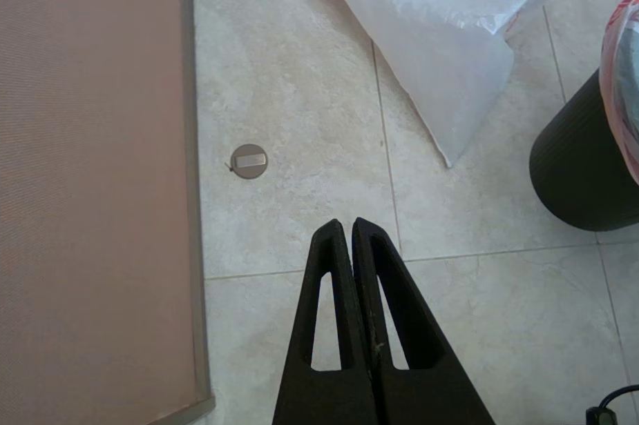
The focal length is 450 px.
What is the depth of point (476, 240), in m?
0.687
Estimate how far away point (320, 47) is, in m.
0.759
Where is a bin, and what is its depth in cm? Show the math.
Location: (584, 182)
Edges: (554, 117), (631, 225)
Span in the image = √((631 - 554)² + (225 - 117)²) = 133 px
Physical span ≈ 19.0 cm
Depth = focal length · physical span / span in the image = 450 · 19.0 / 133 = 64.3 cm
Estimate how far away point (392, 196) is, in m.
0.698
